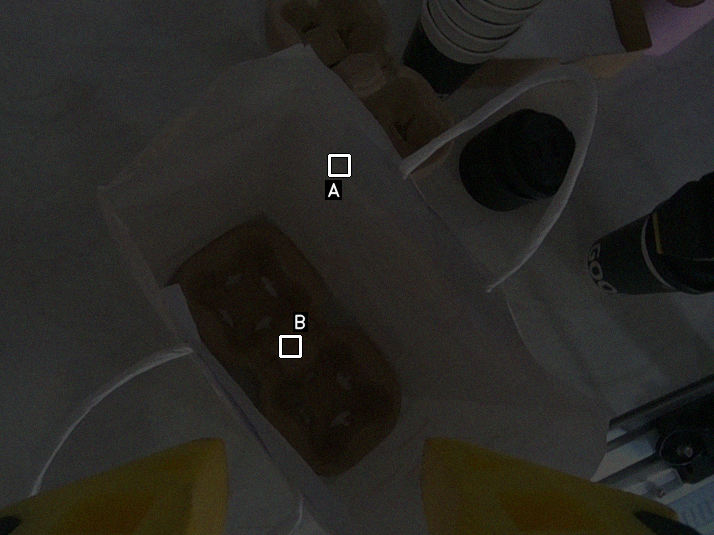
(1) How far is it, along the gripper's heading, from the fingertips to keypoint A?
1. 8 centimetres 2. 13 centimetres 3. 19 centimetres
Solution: 3
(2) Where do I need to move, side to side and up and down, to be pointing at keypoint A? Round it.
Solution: right 1 centimetre and up 1 centimetre
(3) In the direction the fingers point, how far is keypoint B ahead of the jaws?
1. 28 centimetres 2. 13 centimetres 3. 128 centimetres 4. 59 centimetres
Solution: 1
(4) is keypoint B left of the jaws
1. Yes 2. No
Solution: 1
